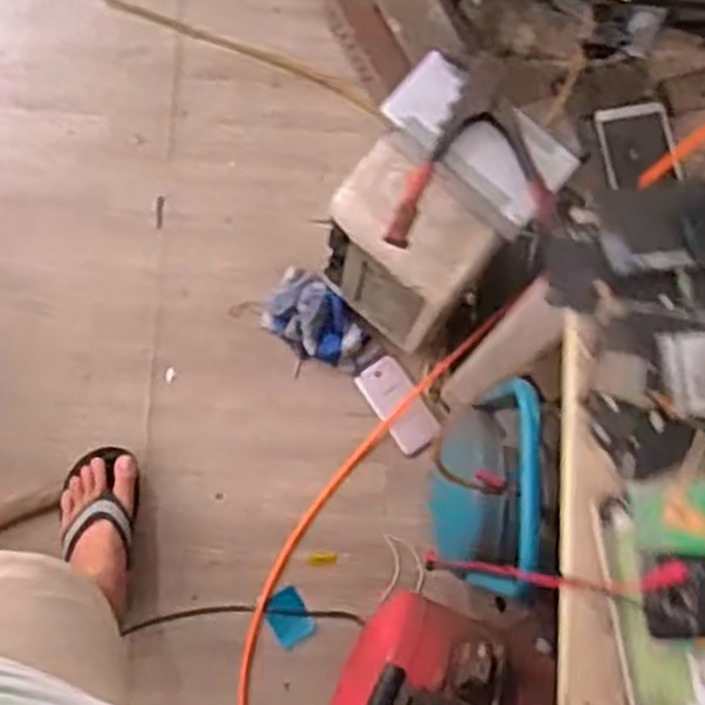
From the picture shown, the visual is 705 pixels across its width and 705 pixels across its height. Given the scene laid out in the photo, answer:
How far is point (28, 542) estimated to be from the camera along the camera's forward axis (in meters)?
1.36

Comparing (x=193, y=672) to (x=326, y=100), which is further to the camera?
(x=326, y=100)

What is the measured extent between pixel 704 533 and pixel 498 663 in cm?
46.3

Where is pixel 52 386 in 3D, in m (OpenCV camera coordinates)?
(-0.443, 0.052, 1.439)

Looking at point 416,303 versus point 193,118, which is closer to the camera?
point 416,303

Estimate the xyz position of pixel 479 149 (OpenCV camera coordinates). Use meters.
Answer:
(0.148, -0.234, 1.115)

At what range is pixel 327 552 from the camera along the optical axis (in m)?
1.41

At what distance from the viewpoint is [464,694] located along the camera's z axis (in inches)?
42.57

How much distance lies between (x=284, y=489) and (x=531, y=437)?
1.879ft

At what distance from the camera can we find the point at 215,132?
5.050ft

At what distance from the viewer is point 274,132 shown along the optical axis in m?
1.57

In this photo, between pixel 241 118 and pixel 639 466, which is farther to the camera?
pixel 241 118

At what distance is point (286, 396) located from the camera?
1.45 m

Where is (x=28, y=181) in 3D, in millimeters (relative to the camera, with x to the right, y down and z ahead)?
(-491, -258, 1494)

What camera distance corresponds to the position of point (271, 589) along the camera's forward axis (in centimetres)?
139.0

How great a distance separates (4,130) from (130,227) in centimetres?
24.5

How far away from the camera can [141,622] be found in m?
1.38

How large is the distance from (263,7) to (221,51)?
3.89 inches

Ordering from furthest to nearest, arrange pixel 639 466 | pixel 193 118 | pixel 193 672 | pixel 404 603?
pixel 193 118
pixel 193 672
pixel 404 603
pixel 639 466

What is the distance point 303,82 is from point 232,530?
0.73 m

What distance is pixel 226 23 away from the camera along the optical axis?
1.56 m

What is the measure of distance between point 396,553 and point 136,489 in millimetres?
389

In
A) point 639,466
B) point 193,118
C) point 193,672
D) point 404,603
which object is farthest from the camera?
point 193,118
